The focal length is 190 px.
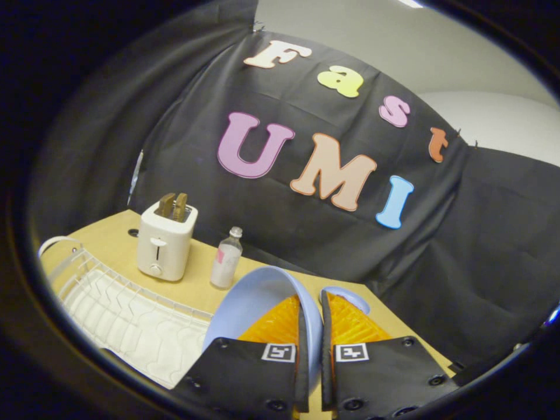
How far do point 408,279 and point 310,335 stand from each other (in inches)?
48.09

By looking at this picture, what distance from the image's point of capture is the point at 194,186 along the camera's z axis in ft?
2.622

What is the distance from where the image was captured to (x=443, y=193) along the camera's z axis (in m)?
0.855

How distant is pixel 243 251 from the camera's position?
2.844 ft

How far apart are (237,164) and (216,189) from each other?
6.01 inches

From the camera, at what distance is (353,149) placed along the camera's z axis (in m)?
0.826

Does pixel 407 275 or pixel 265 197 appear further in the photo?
pixel 407 275

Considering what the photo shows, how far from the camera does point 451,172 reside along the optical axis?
87.5 centimetres

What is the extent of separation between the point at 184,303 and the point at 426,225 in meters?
1.244

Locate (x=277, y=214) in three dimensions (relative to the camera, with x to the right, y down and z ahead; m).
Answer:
(-0.012, 0.022, 0.842)

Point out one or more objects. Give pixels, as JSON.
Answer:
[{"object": "dish rack", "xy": [126, 315]}, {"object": "wooden table", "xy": [114, 239]}]

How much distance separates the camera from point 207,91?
0.724 metres

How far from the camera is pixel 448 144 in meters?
0.880

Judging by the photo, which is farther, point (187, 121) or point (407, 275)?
point (407, 275)

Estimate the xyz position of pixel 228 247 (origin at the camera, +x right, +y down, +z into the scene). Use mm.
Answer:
(-126, 100, 444)

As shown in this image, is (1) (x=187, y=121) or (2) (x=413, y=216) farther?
(2) (x=413, y=216)

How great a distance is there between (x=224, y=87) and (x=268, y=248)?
3.126 ft

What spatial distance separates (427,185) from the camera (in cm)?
88.7
